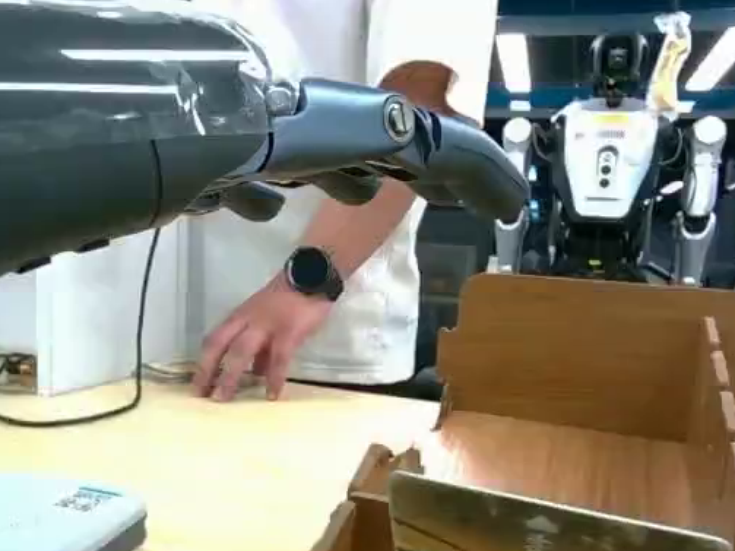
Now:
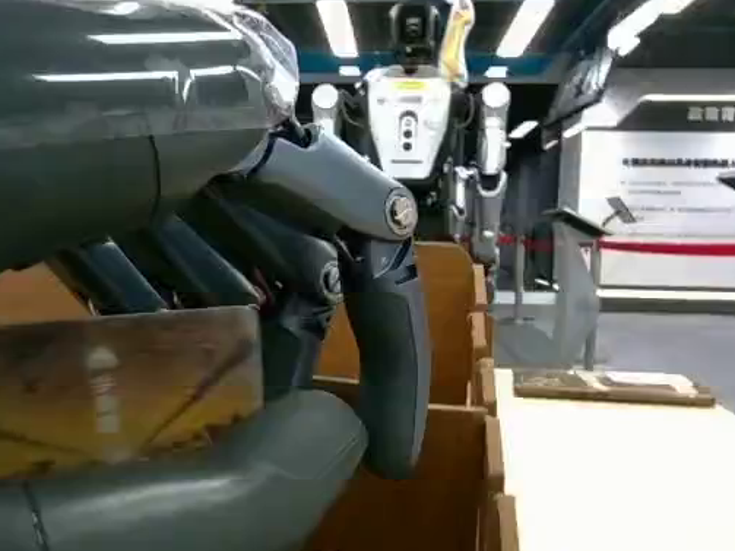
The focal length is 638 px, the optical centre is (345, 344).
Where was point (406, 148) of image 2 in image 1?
[604, 185]
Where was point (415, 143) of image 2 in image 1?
[614, 180]
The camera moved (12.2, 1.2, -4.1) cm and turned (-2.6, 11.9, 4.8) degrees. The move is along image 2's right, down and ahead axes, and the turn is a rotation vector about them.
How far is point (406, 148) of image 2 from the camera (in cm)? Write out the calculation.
In image 1: (604, 185)
Lens distortion: small
With the camera's turn undone = (604, 185) rotated by (2.6, -11.9, -4.8) degrees = (448, 149)
Disparity in x = 448 - 406 = 42 px
Pixels from centre = 448 - 345 = 103 px
Depth = (focal length * move right - pixels from centre * move ahead) / disparity = (638 * 12.2 - 103 * (-4.1)) / 42 = (7783.6 - (-422.3)) / 42 = 8205.9 / 42 = 195.4 cm
